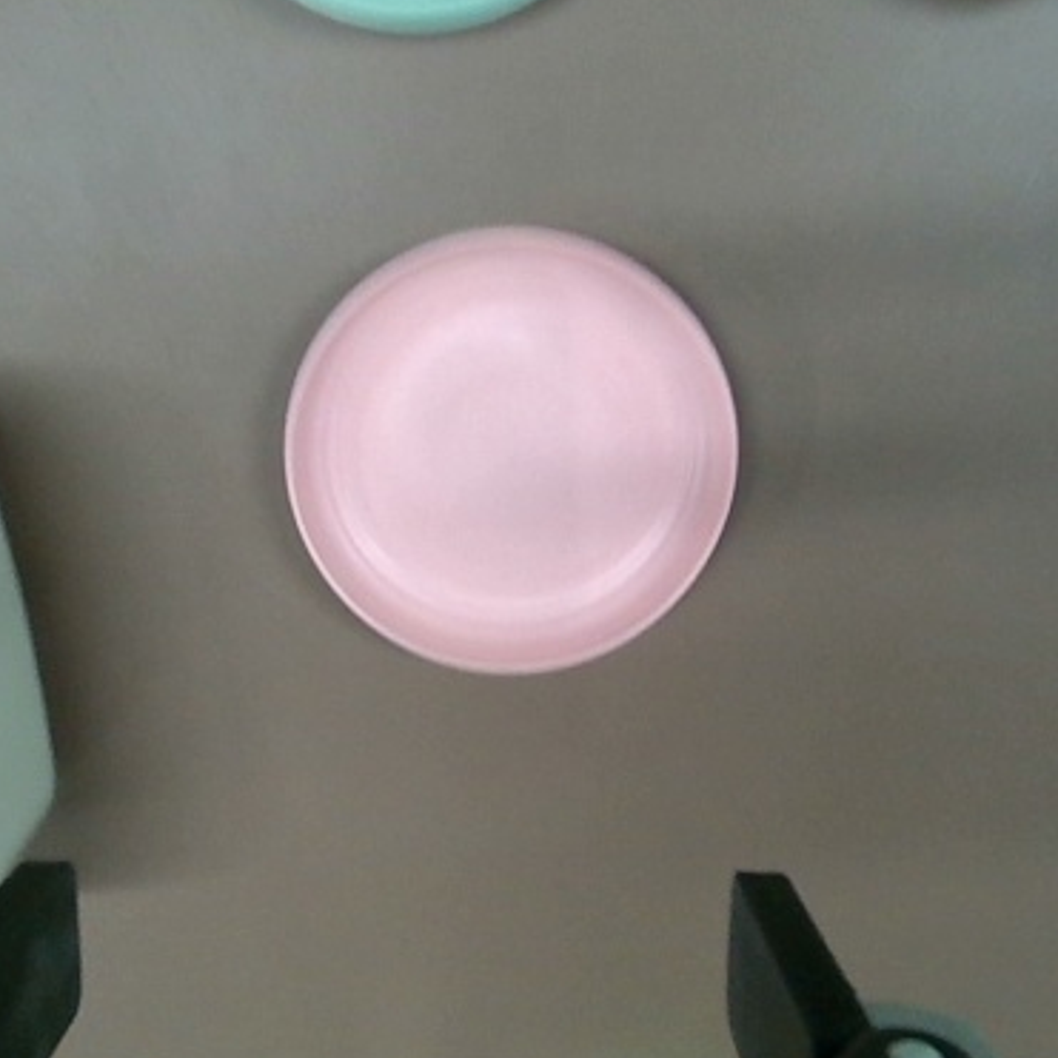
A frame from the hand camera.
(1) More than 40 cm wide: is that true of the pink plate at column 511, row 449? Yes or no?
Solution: no
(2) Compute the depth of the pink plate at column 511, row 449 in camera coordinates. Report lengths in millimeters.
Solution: 504
